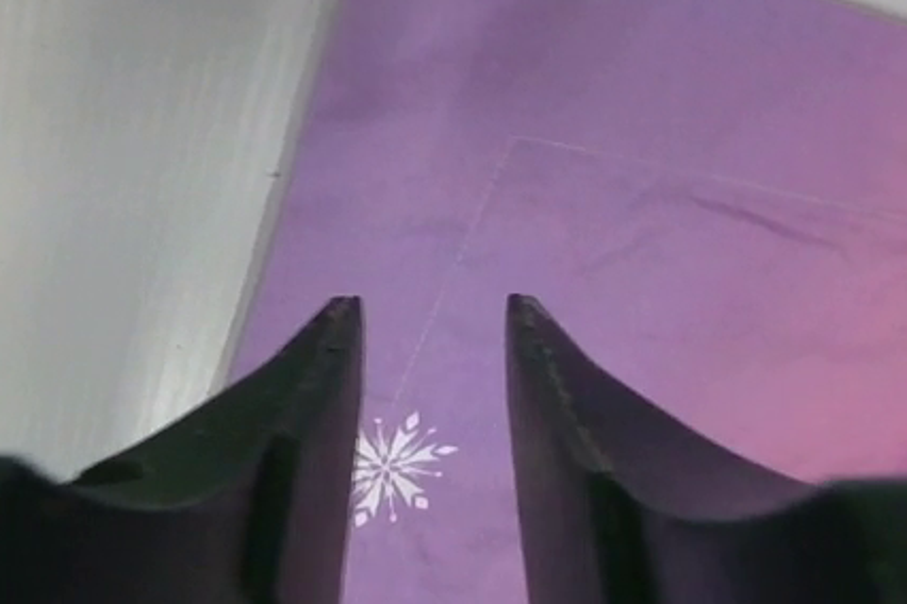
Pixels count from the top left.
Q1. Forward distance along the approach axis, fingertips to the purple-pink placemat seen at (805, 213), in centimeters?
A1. 5.8 cm

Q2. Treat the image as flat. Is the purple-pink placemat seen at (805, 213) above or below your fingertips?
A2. above

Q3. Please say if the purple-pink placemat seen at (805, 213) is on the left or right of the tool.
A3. right

